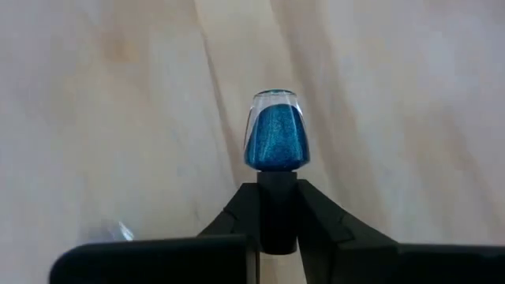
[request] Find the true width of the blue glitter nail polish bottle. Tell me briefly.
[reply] About 2.1 cm across.
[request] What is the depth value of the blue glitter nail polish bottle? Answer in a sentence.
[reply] I'd estimate 9.1 cm.
